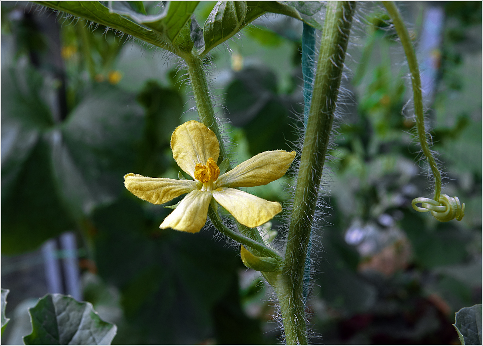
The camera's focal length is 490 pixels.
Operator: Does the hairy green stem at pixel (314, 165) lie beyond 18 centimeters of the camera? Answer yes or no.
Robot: no
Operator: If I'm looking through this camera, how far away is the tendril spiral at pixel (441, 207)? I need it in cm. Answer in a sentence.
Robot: Seen from the camera, the tendril spiral at pixel (441, 207) lies at a depth of 13.5 centimeters.
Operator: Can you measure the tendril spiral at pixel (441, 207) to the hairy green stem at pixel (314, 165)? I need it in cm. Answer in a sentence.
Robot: The actual distance between the tendril spiral at pixel (441, 207) and the hairy green stem at pixel (314, 165) is close to 3.9 centimeters.
